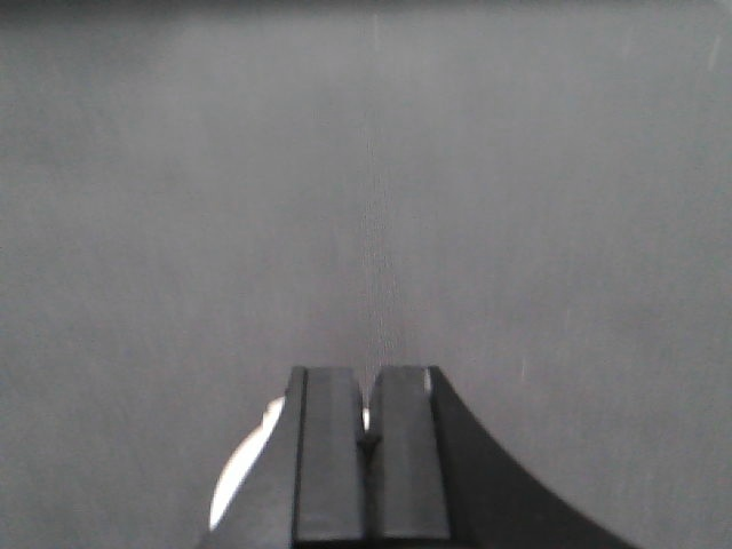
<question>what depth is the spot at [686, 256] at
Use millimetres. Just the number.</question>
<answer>464</answer>
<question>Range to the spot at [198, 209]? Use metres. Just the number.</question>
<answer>0.531</answer>
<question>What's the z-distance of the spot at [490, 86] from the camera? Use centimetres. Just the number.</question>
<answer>66.0</answer>
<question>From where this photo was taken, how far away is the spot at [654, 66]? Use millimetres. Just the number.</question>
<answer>673</answer>
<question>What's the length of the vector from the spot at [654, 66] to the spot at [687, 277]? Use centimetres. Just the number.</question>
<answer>34.0</answer>
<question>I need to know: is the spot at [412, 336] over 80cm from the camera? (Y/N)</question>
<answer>N</answer>
